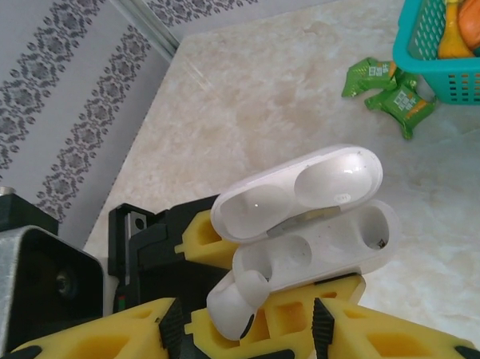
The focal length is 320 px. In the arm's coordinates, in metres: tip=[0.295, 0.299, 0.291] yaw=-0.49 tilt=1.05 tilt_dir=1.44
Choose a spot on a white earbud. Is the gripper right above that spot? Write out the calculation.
White earbud: pixel (231, 299)
Where the gripper would land: (263, 316)
Offset right in the image ≈ -0.006 m
Offset up in the image ≈ 0.005 m
Image right, in the arm's axes = (cos(yaw), sin(yaw)) = (cos(-0.49), sin(-0.49)) = (0.882, -0.471)
Image up, in the arm's axes = (-sin(yaw), cos(yaw)) = (0.471, 0.882)
Move = offset right × image right + offset up × image up = -0.006 × (0.882, -0.471) + 0.005 × (0.471, 0.882) = (-0.003, 0.007) m
Target = tip + move = (0.295, 0.299) + (-0.003, 0.007) = (0.292, 0.306) m
Distance to move = √((-0.003)² + 0.007²) = 0.008 m
Lined up (within 0.02 m)? 0.008 < 0.02, so yes
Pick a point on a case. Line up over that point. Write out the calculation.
Case: pixel (330, 240)
Where the gripper would land: (263, 316)
Offset right in the image ≈ 0.022 m
Offset up in the image ≈ 0.024 m
Image right, in the arm's axes = (cos(yaw), sin(yaw)) = (cos(-0.49), sin(-0.49)) = (0.882, -0.471)
Image up, in the arm's axes = (-sin(yaw), cos(yaw)) = (0.471, 0.882)
Move = offset right × image right + offset up × image up = 0.022 × (0.882, -0.471) + 0.024 × (0.471, 0.882) = (0.031, 0.011) m
Target = tip + move = (0.295, 0.299) + (0.031, 0.011) = (0.326, 0.310) m
Distance to move = √(0.031² + 0.011²) = 0.033 m
Already lined up (within 0.02 m)? 0.033 ≥ 0.02, so no
